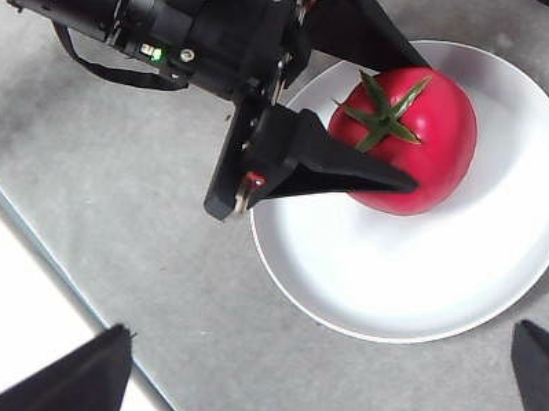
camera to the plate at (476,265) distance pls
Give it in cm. Approx. 33.1 cm.
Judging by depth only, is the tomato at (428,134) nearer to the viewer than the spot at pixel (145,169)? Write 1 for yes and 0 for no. 1
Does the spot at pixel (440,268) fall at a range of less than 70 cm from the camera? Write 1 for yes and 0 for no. 1
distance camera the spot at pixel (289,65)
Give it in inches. Approx. 11.0 in.
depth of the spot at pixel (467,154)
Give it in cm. Approx. 31.4 cm.
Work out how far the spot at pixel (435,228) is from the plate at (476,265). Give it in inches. Approx. 1.2 in.
